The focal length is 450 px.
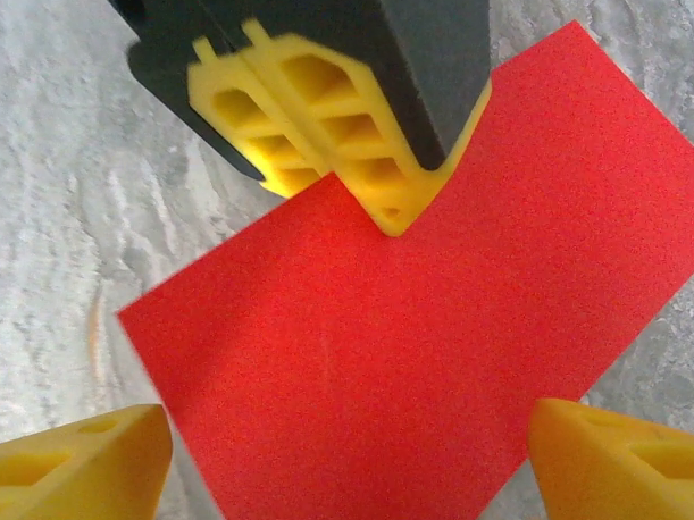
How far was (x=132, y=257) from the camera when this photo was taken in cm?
12.7

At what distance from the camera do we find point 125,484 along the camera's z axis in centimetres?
7.7

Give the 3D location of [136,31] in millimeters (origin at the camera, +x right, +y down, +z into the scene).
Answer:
(-36, -39, 75)

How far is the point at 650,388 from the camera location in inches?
5.58

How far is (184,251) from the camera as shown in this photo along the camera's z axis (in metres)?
0.130

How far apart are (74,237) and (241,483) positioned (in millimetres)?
83

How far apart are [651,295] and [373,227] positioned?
0.096 meters

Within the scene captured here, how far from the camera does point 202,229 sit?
13.3 centimetres

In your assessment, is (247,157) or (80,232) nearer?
(247,157)

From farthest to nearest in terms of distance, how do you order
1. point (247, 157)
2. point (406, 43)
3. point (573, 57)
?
point (573, 57) → point (247, 157) → point (406, 43)

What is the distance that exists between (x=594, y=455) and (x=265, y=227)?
0.086m

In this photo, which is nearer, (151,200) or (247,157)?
(247,157)

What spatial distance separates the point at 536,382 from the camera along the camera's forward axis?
0.126 metres

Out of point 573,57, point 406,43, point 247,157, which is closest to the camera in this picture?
point 406,43

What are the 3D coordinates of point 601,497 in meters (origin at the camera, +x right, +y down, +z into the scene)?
(0.040, 0.038, 0.070)

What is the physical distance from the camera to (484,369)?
0.121 metres

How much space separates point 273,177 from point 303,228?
16 millimetres

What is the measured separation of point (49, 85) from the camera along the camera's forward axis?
13.8cm

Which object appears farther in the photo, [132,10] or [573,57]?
[573,57]

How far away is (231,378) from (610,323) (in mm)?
115

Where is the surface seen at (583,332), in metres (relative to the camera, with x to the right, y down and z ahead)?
(0.072, 0.022, 0.135)

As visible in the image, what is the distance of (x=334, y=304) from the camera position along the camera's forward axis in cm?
11.6

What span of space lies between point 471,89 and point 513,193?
67mm
